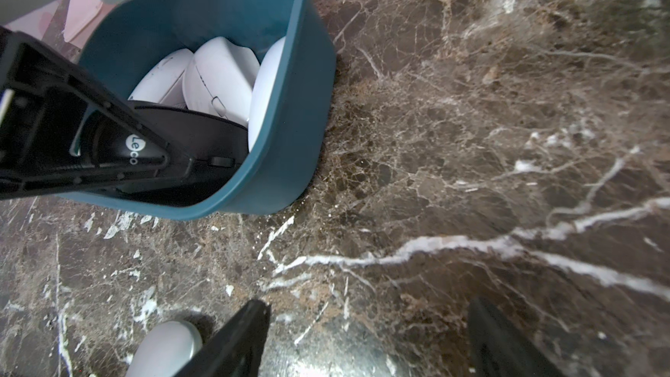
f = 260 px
To aim the arm at the teal storage box at 277,105, jog it 4.2 centimetres to the left and 5.8 centimetres up.
To touch the silver mouse at 163,355, the robot must shift its gripper 13.0 centimetres to the left, 8.7 centimetres down and 3.4 centimetres forward.
